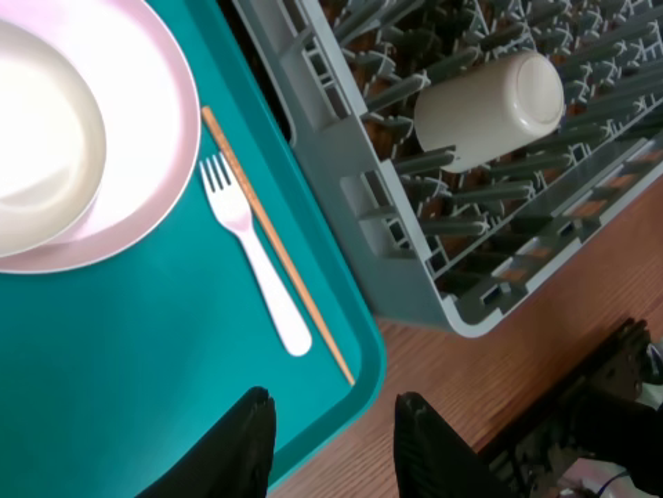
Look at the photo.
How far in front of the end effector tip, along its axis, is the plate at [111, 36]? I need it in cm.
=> 23.8
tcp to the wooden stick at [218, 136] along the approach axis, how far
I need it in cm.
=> 24.3
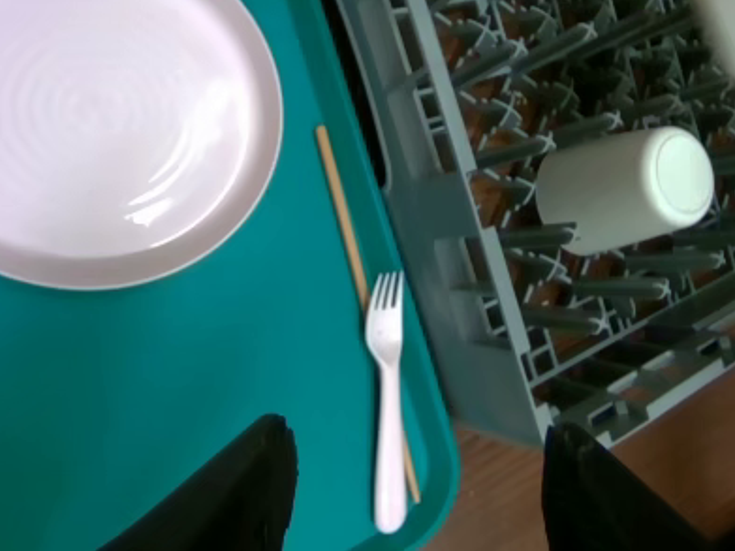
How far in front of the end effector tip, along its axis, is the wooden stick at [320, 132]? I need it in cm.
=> 28.3
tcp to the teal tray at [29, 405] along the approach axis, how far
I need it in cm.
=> 15.9
